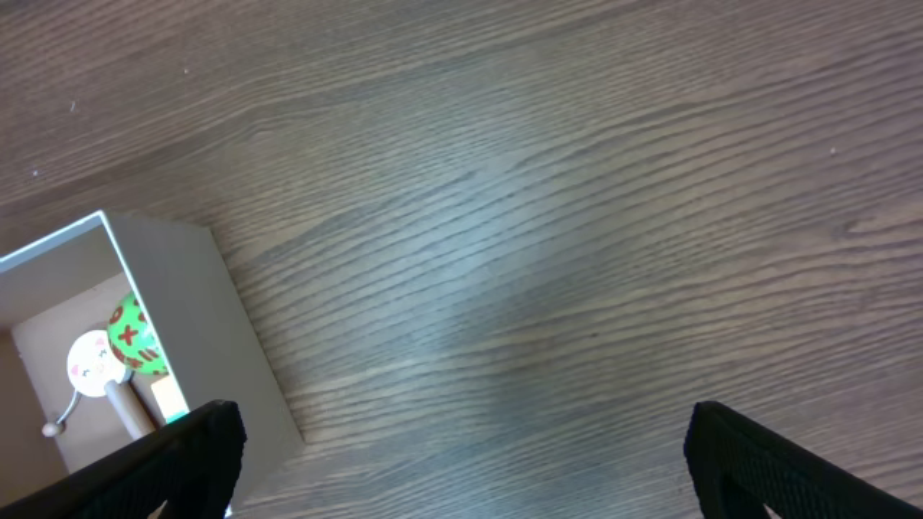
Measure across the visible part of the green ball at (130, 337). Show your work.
Actual size ≈ 4.7 cm
Edges: (116, 307), (147, 373)
Size in pixels = sqrt((147 - 116)^2 + (373 - 307)^2) = 73 px
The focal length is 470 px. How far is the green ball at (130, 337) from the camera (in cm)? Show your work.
Distance from the camera = focal length * actual size / size in pixels = 470 * 4.7 / 73 = 30.3 cm
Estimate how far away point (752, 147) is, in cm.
33.9
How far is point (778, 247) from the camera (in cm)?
33.5
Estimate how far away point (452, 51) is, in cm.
35.7
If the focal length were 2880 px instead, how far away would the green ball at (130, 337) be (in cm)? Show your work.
Distance from the camera = focal length * actual size / size in pixels = 2880 * 4.7 / 73 = 185.4 cm
